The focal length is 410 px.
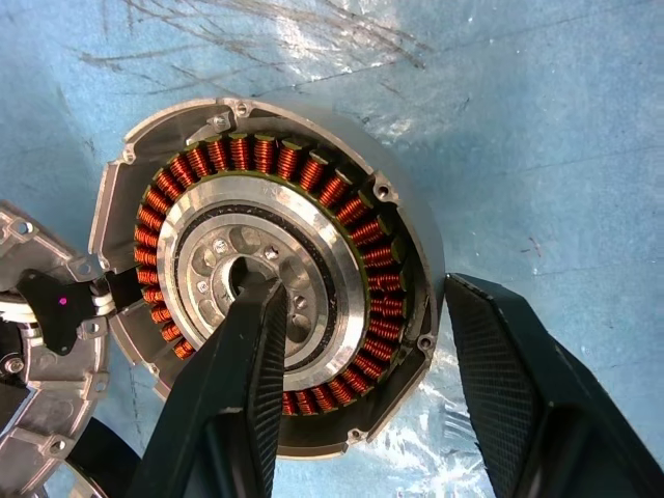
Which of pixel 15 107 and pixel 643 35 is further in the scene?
pixel 15 107

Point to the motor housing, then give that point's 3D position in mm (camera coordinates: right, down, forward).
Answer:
(258,156), at (-17, -23, 94)

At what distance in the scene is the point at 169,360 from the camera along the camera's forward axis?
4.90 inches

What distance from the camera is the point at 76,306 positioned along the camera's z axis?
4.21 inches

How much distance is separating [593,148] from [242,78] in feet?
0.344

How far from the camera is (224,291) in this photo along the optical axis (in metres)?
0.108

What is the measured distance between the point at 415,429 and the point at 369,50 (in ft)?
0.430

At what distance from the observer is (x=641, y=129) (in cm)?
11.3

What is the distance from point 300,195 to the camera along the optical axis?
0.309 feet

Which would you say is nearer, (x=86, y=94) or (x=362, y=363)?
(x=362, y=363)

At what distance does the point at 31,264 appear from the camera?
101mm

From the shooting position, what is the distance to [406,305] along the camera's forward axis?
0.330 feet

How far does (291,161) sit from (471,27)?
6.5cm

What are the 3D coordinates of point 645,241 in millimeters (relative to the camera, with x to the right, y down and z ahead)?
(95, -4, 123)

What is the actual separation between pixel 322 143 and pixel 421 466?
0.130m

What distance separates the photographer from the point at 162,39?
122 millimetres

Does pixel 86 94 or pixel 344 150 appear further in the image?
pixel 86 94

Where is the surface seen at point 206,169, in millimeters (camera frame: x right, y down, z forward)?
(-31, -21, 99)
